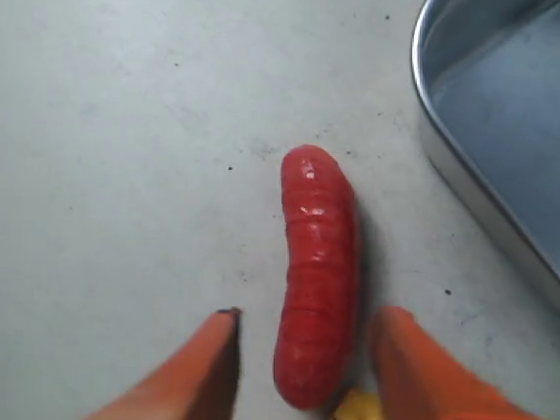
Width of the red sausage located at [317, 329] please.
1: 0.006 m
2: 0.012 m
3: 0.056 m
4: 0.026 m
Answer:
4
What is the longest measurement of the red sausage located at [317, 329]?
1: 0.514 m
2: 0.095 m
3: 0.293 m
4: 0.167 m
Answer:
2
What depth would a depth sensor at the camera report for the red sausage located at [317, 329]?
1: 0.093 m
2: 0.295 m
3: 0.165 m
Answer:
3
